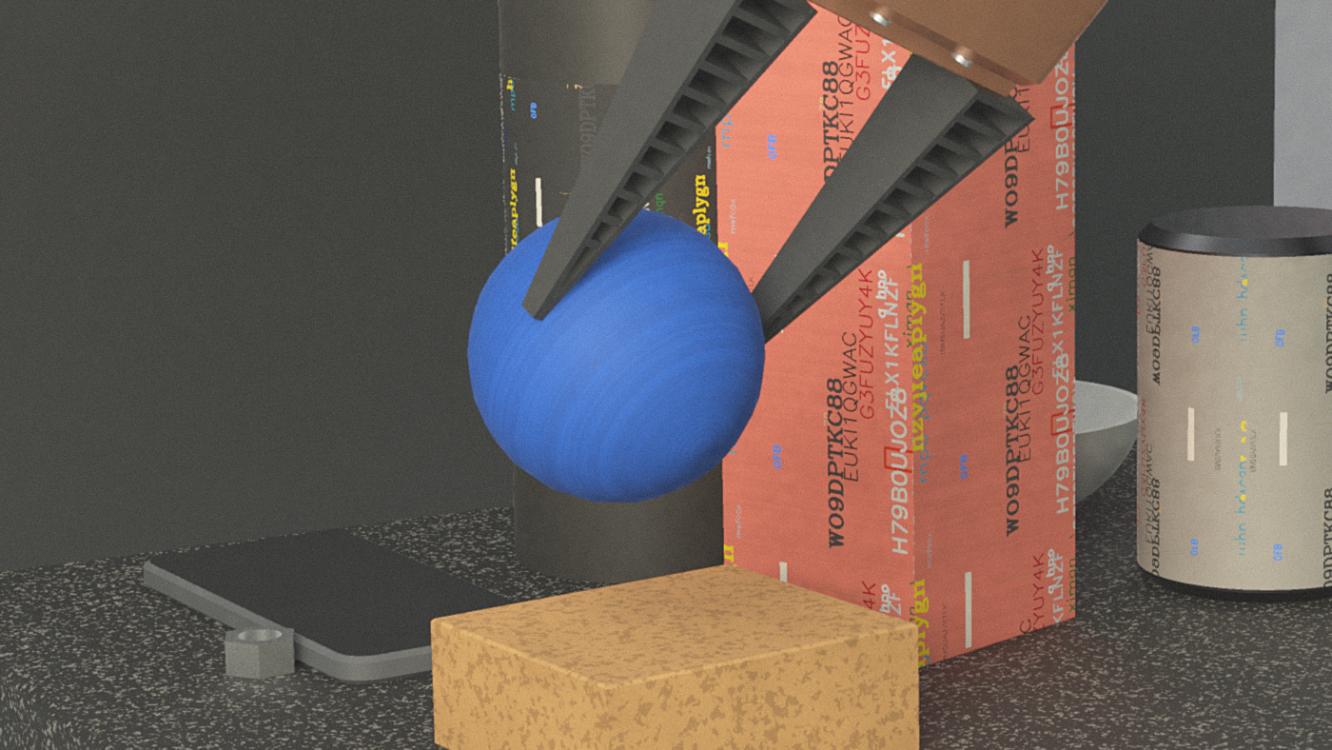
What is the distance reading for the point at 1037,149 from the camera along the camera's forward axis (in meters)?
1.046

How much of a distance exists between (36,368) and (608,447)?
609 mm

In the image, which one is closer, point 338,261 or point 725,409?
point 725,409

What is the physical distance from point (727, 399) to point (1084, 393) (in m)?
0.466

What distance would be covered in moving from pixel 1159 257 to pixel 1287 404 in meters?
0.058

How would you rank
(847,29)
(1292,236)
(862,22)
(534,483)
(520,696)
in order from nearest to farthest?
(862,22), (520,696), (847,29), (1292,236), (534,483)

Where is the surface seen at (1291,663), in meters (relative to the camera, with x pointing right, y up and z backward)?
(0.175, -0.081, -1.032)

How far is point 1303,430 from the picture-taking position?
1.086 metres

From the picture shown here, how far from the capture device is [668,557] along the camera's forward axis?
113.7 cm

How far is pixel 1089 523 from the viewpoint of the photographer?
1.205 m

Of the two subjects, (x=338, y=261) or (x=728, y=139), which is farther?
(x=338, y=261)

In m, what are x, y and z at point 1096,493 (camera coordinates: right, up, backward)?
(0.146, -0.040, -1.249)

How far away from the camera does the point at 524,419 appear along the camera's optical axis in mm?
804

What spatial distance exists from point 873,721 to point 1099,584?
0.649 feet

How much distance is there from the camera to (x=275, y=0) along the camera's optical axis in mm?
1386

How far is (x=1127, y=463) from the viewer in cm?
129.3

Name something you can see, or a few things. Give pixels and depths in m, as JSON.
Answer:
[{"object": "phone", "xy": [324, 599], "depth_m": 1.095}, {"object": "ball", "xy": [620, 364], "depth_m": 0.794}]

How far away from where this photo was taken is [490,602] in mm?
1086
